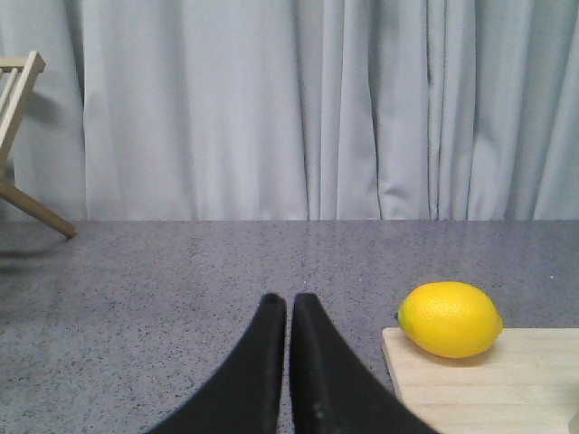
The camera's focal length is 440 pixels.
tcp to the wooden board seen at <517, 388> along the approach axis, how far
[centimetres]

Close to 19.7 cm.

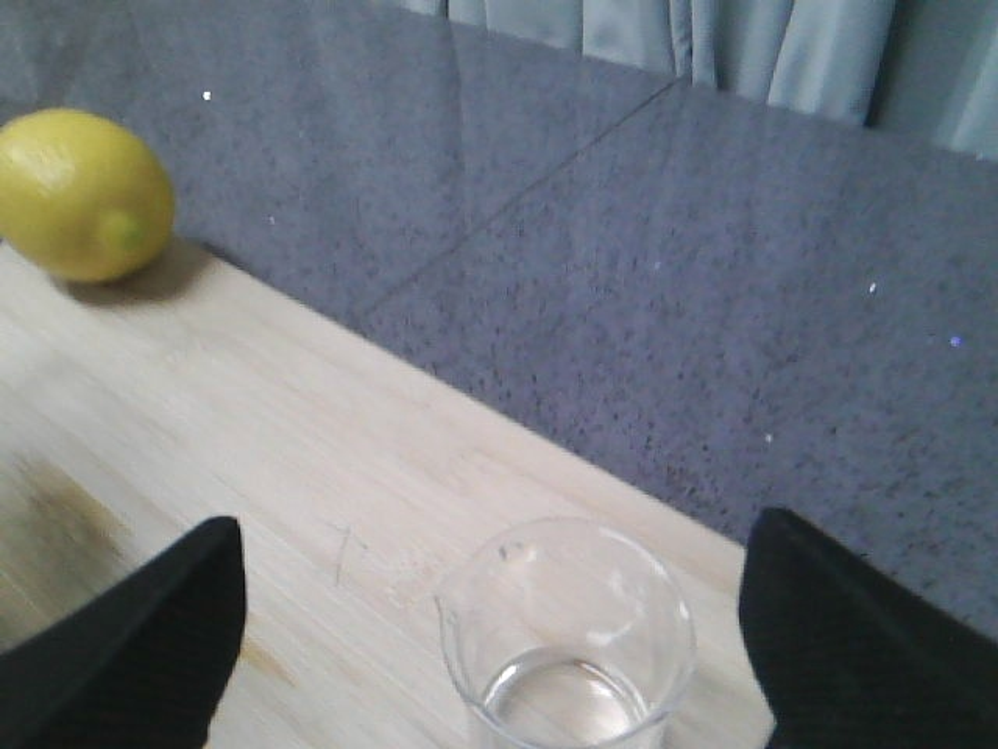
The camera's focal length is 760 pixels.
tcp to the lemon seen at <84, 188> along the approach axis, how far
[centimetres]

Close to 19.8 cm.

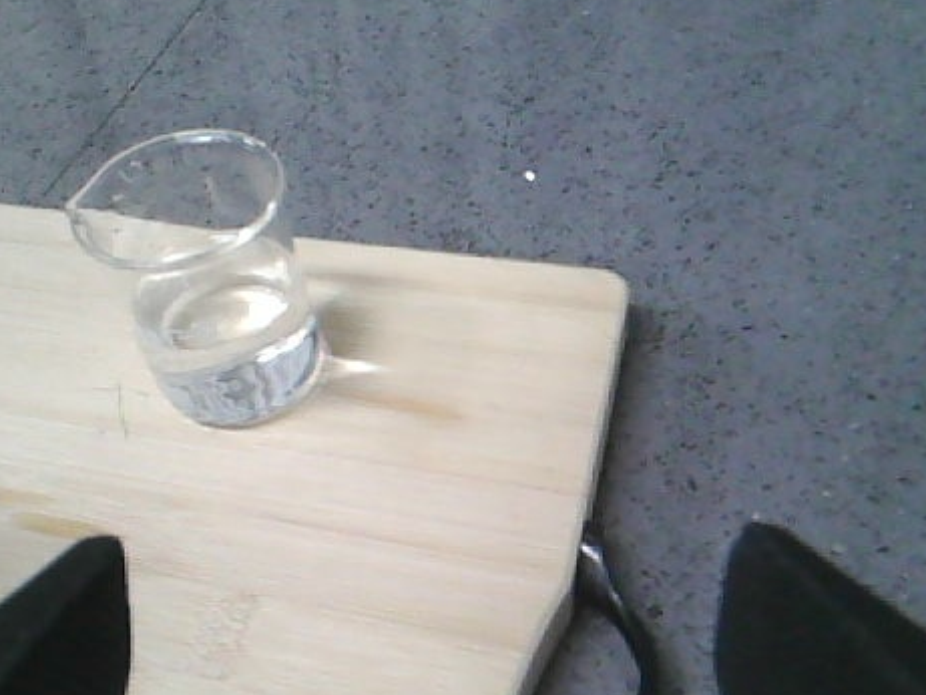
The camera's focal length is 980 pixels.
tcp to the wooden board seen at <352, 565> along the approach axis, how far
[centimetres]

Close to 9.1 cm.

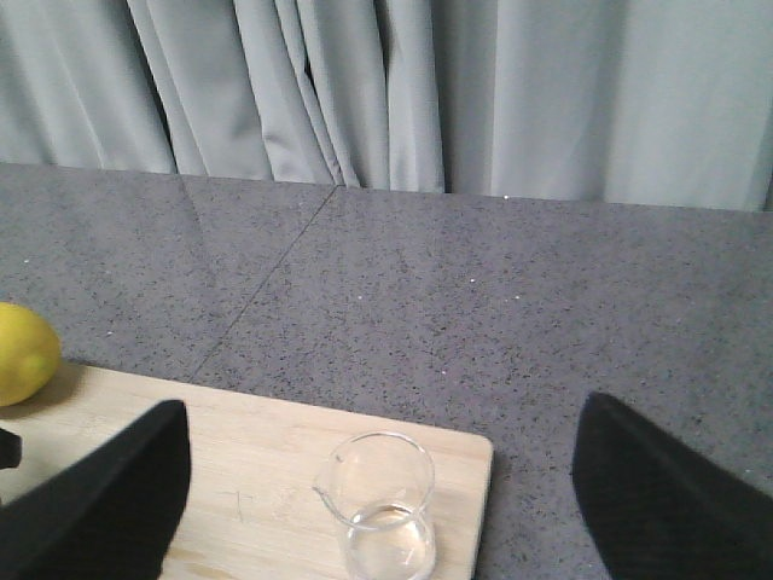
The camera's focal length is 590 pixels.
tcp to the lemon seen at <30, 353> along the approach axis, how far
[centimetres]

Close to 23.0 cm.

